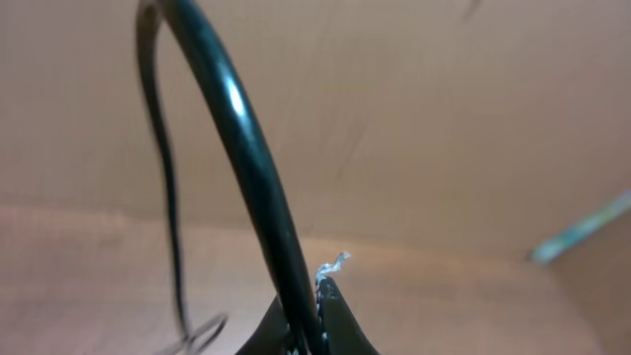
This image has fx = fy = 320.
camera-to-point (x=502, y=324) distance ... 736 mm.
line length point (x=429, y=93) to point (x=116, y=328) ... 605 mm.
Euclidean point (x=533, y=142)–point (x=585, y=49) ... 181 mm.
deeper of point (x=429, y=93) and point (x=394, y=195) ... Point (x=394, y=195).
